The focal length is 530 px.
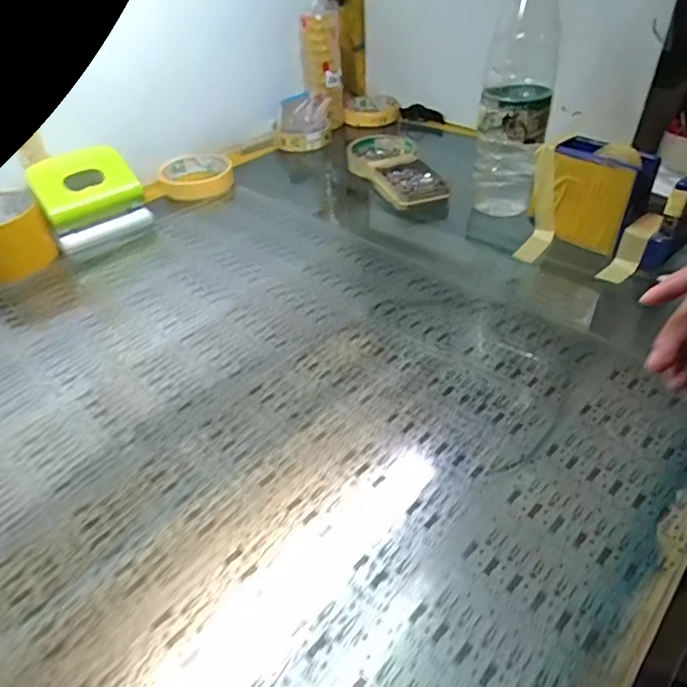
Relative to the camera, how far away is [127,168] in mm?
570

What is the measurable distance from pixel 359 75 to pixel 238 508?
29.99 inches

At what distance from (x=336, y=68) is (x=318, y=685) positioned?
0.752 metres

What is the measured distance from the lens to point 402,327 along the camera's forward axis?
0.427 m

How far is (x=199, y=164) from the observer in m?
0.695

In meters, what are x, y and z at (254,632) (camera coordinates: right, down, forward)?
(-0.042, 0.137, 0.252)

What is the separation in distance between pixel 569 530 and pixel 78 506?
277 mm

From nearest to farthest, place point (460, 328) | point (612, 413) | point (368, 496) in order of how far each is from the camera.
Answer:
point (368, 496) → point (612, 413) → point (460, 328)

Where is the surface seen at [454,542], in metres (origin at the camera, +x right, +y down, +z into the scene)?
(0.058, 0.105, 0.282)

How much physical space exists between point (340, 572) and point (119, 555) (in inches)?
4.70

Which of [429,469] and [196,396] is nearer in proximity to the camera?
[429,469]

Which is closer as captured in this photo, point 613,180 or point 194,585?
point 194,585

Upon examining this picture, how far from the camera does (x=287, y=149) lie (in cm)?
74.6

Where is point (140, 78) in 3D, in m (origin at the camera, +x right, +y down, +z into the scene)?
(-0.382, -0.496, 1.001)

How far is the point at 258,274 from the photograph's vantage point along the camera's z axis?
496mm

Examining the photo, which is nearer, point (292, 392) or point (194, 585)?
point (194, 585)

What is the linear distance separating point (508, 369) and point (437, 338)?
0.195 feet

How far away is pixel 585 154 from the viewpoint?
47.2cm

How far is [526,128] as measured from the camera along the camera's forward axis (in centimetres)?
49.6

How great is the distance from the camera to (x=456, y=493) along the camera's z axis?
30.4cm

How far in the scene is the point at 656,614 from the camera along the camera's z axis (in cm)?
25.2

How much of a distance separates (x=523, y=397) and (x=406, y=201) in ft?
0.957

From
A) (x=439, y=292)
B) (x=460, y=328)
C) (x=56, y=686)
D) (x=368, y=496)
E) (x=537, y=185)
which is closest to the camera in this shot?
(x=56, y=686)
